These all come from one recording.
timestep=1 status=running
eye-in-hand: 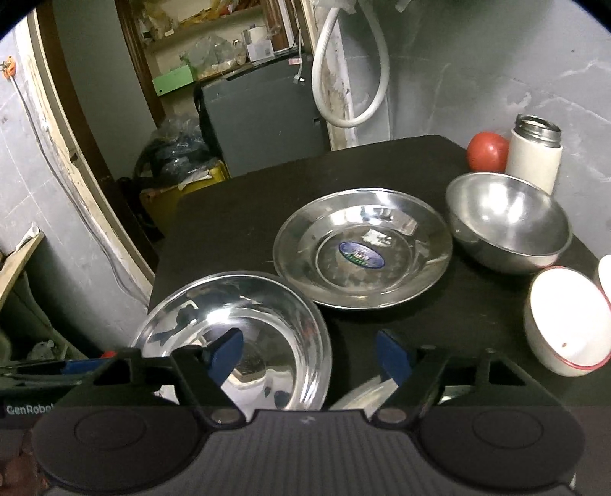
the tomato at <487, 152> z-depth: 11 inches
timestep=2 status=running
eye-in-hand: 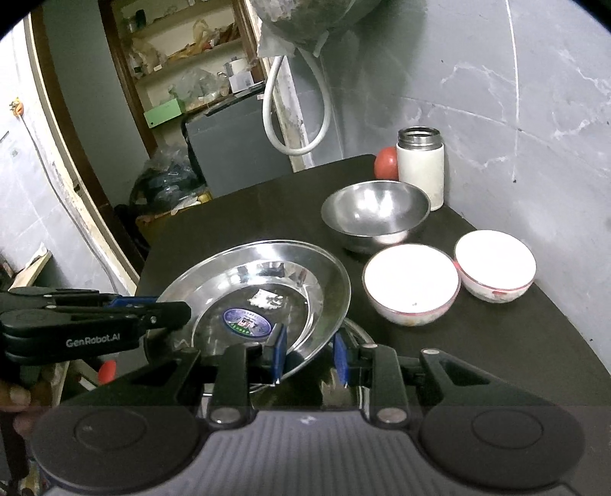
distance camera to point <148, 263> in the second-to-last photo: 35 inches
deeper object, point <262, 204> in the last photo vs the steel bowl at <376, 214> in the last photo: point <262, 204> in the last photo
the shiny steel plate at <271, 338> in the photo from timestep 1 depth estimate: 8 inches
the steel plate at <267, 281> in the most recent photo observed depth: 9 inches
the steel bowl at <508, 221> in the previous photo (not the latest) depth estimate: 9 inches
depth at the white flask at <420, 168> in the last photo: 13 inches
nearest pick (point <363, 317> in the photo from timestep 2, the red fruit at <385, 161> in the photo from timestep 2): point <363, 317> in the photo from timestep 2
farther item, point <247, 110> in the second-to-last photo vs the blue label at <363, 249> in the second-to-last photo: point <247, 110> in the second-to-last photo
